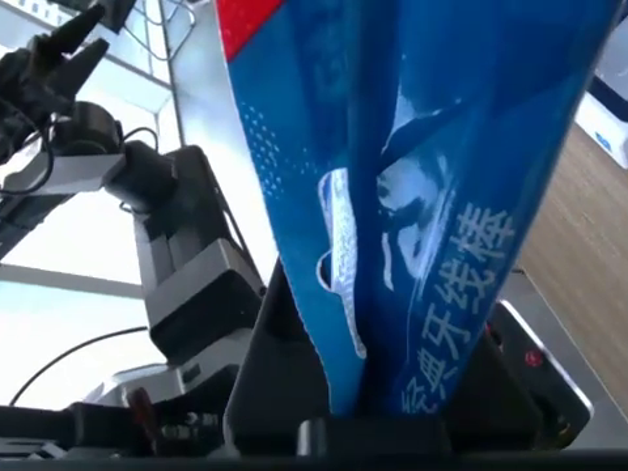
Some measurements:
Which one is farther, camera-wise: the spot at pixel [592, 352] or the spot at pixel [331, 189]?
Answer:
The spot at pixel [592, 352]
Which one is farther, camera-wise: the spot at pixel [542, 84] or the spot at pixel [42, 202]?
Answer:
The spot at pixel [42, 202]
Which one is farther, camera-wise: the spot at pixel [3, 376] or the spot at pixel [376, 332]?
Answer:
The spot at pixel [3, 376]
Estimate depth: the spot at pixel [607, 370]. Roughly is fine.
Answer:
About 33 cm
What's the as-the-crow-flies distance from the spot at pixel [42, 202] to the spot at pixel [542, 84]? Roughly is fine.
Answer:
About 58 cm
